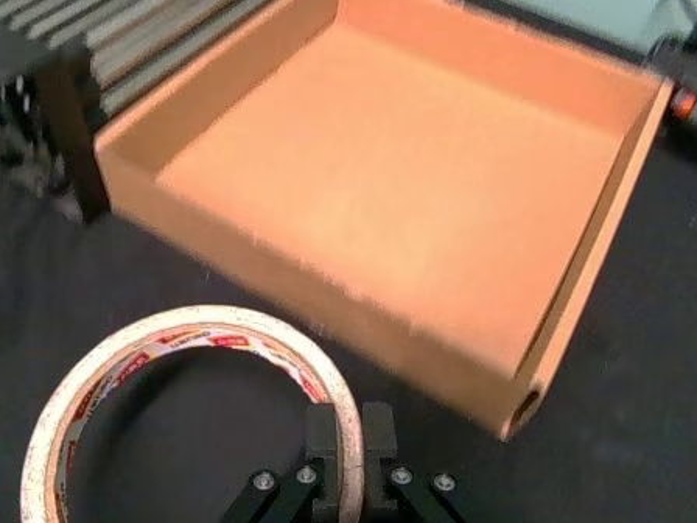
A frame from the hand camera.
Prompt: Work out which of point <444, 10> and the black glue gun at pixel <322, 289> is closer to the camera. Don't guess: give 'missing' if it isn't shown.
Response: missing

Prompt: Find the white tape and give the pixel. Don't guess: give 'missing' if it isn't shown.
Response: <190, 327>

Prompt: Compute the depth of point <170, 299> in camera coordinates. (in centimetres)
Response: 25.2

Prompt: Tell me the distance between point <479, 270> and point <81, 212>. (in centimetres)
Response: 17.6

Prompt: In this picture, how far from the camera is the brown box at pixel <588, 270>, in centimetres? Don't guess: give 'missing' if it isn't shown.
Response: 22.9

